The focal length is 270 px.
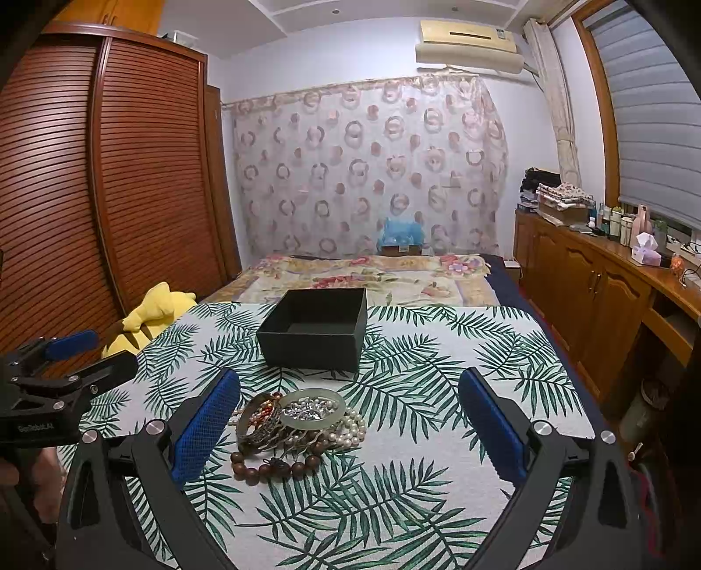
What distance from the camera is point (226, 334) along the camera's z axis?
0.434 metres

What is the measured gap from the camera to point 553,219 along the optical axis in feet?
4.307

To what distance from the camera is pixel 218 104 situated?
5.949 ft

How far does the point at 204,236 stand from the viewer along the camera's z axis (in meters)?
1.285

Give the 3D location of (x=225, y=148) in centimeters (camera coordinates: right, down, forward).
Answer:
(-114.5, -136.9, 205.1)

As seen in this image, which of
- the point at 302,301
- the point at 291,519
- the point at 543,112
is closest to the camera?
the point at 291,519

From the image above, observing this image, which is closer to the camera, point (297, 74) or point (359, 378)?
point (359, 378)

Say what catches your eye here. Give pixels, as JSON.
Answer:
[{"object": "pale jade bangle", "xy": [312, 409]}, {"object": "slatted wardrobe", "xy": [110, 196]}]

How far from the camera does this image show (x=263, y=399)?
10.34 inches

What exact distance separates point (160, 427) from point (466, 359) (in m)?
0.338

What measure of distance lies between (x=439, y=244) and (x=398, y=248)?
374 mm

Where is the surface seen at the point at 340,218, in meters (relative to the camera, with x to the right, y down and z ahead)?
(-0.074, -0.648, 2.190)

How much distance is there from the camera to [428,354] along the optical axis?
34.3 cm

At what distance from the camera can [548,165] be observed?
5.274 ft

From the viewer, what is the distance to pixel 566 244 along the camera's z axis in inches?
46.20

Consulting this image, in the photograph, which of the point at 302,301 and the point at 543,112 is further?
the point at 543,112

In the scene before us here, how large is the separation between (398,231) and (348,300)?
181.2 cm

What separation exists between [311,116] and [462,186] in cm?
135.5
